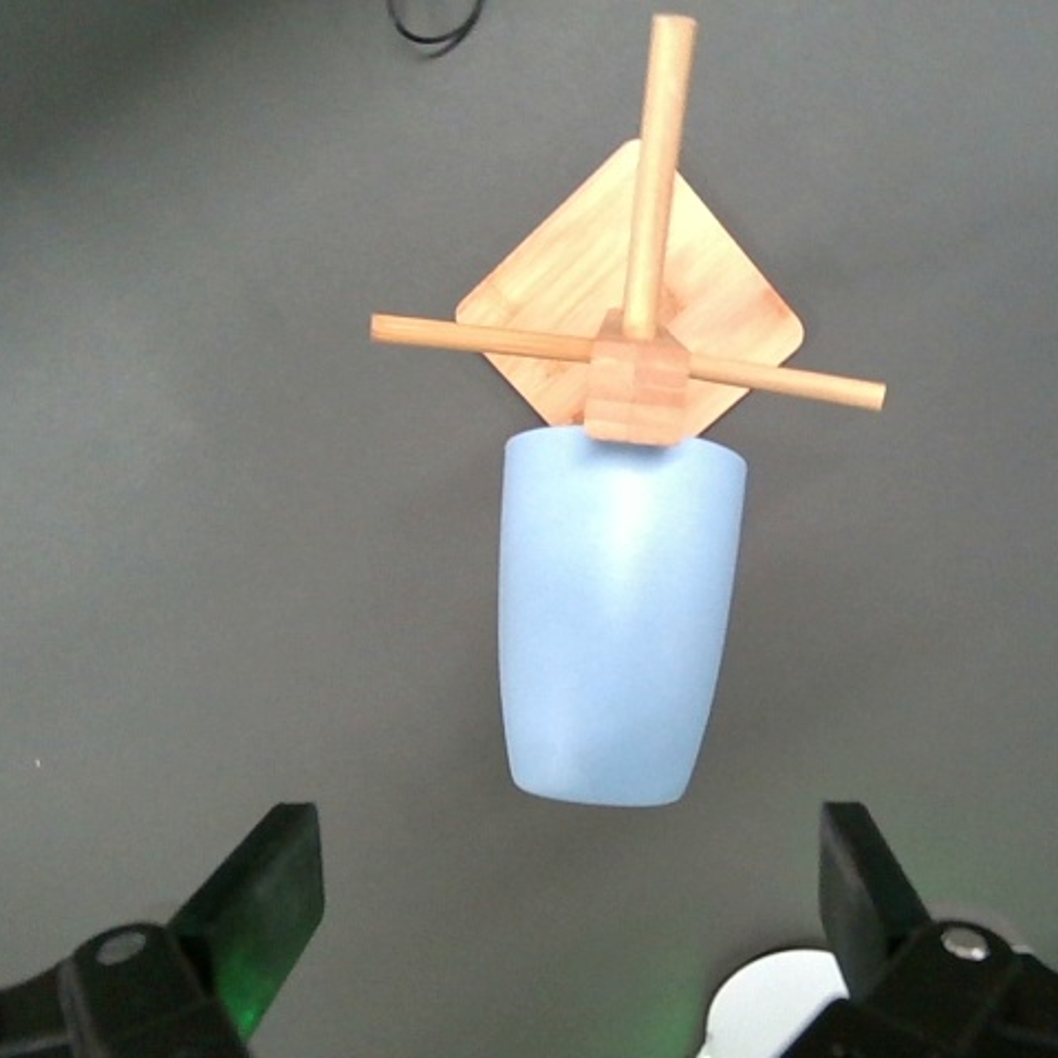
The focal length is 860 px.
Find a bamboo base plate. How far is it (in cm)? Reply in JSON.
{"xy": [556, 285], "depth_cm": 52.9}
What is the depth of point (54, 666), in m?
0.607
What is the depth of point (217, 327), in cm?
54.4
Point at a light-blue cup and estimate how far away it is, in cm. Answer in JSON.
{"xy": [620, 534], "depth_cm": 24.3}
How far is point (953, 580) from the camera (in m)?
0.591
